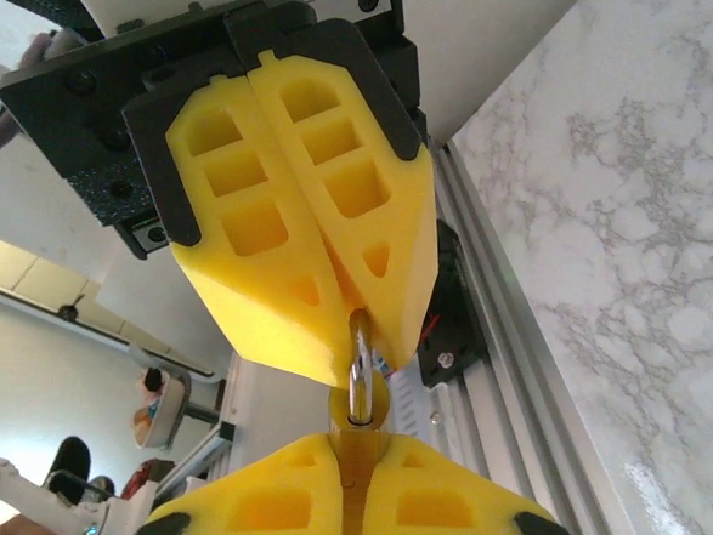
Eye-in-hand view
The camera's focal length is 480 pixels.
[request] What is the range offset of point (485, 183) behind point (549, 165)? (in meters)
[reply] 0.073 meters.
[request] Which is nearer to the camera, would you say: point (667, 443) or point (617, 16)?
[reply] Point (667, 443).
[request] Can you tell how far point (141, 111) is from the camera? (in meters)
[reply] 0.093 meters.
[request] From the camera, how far is point (341, 209)? (in meters)
[reply] 0.092 meters.
[request] Give me the range from the camera to point (75, 123). (in meters)
[reply] 0.109 meters.
